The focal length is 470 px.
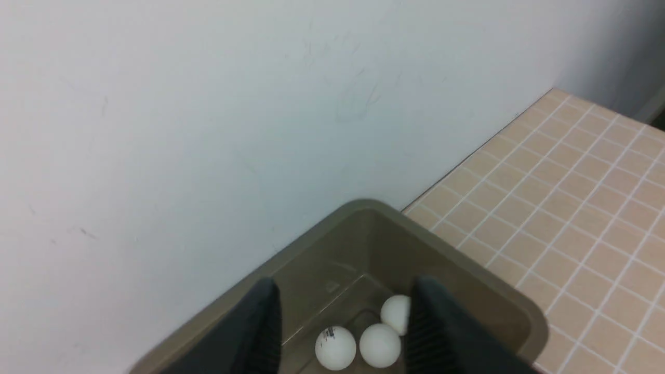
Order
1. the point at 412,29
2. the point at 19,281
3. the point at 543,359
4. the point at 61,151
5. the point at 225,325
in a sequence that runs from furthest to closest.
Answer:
the point at 543,359 → the point at 412,29 → the point at 19,281 → the point at 61,151 → the point at 225,325

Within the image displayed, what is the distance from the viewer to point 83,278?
0.318 meters

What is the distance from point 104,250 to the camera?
317 mm

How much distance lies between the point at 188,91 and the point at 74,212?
4.00 inches

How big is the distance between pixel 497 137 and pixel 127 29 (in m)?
0.563

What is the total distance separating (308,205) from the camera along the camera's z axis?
44.6 cm

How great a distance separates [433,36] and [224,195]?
0.795 feet

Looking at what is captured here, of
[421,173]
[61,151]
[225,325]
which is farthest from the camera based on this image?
[421,173]

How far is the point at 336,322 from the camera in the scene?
0.502 meters

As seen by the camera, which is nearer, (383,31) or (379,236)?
(383,31)

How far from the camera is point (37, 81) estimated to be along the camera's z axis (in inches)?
9.17

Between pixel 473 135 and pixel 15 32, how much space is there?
51.9 cm

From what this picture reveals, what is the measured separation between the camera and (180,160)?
320mm

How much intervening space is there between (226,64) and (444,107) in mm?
293

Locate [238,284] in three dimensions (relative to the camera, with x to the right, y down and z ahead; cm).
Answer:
(-8.7, 8.4, 42.8)

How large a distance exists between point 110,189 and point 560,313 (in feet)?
1.495

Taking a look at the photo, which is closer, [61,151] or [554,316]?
[61,151]

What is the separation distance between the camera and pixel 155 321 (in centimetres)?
38.7

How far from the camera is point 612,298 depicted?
0.517 metres

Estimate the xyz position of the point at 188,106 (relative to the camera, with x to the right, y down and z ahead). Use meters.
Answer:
(-0.093, -0.055, 0.302)

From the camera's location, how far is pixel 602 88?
3.129 feet

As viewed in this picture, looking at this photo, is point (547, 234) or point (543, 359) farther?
point (547, 234)

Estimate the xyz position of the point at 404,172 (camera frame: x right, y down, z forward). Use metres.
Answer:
(0.081, -0.023, 0.539)
